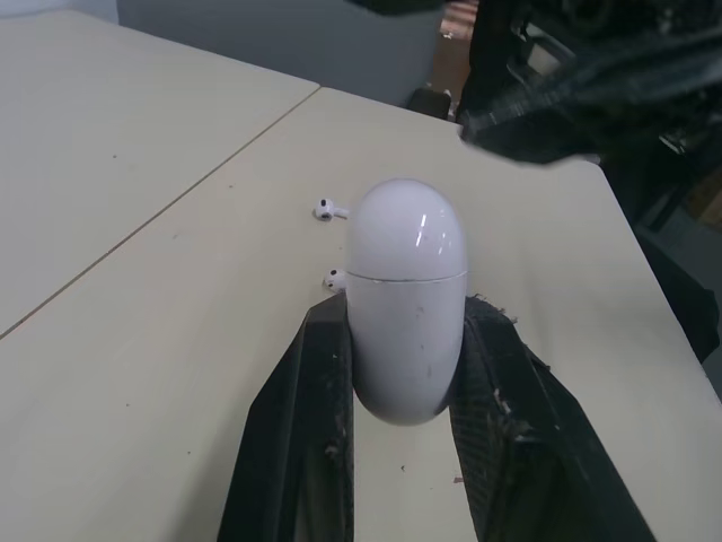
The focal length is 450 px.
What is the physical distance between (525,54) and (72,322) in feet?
0.744

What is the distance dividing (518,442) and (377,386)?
23 mm

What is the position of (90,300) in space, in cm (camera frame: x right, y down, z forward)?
(-14.2, 1.5, 23.0)

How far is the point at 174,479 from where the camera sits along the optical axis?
0.565ft

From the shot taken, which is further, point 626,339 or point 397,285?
point 626,339

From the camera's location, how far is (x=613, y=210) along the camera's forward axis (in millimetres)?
475

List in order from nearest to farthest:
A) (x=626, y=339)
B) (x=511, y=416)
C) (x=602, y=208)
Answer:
(x=511, y=416) < (x=626, y=339) < (x=602, y=208)

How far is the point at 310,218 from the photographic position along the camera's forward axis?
13.12 inches

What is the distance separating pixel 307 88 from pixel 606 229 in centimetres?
39.6

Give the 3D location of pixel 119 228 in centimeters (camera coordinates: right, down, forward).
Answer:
(-15.4, -2.8, 27.8)

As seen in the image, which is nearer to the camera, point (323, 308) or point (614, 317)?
point (323, 308)

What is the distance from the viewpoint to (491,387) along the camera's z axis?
6.4 centimetres

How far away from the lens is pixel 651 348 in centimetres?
30.2

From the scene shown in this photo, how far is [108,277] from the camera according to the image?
0.805 feet

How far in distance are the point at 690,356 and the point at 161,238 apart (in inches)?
14.24

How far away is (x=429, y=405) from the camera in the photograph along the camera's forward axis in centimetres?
7.4

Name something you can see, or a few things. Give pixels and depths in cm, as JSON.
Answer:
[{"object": "case", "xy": [406, 295], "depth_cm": 7.0}]

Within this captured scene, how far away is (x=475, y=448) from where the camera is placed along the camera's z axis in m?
0.069
